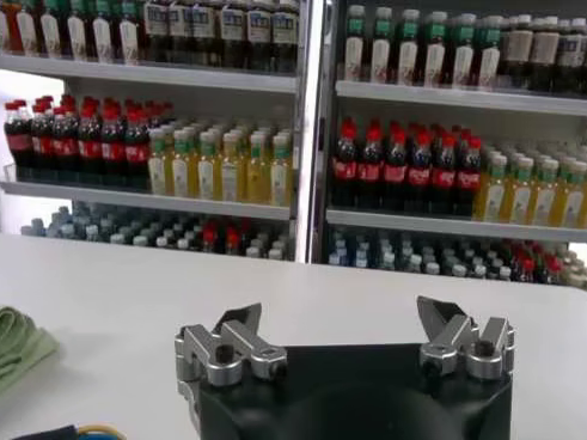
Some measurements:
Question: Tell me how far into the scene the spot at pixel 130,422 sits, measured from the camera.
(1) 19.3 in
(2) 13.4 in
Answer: 2

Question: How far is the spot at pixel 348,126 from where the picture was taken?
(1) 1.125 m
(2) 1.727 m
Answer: 1

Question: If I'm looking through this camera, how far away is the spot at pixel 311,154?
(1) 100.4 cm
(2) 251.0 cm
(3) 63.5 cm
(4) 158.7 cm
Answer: 1

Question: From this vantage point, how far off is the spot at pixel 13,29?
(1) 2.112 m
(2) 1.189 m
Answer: 2

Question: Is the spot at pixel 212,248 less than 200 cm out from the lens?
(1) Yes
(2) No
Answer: 1

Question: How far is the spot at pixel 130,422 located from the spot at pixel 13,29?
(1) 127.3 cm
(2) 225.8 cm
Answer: 1

